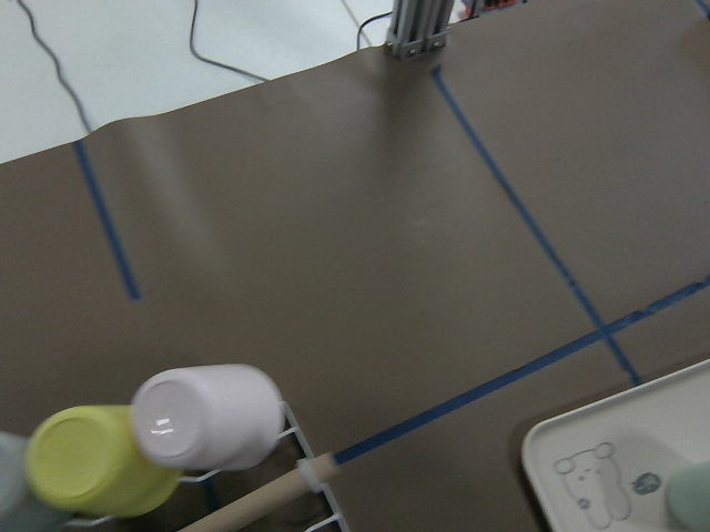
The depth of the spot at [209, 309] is 463 mm.
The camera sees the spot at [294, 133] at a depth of 542 mm.
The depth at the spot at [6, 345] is 441 mm.
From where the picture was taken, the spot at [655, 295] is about 490 mm away.
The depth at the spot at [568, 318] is 482 mm.
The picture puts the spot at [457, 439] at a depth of 438 mm.
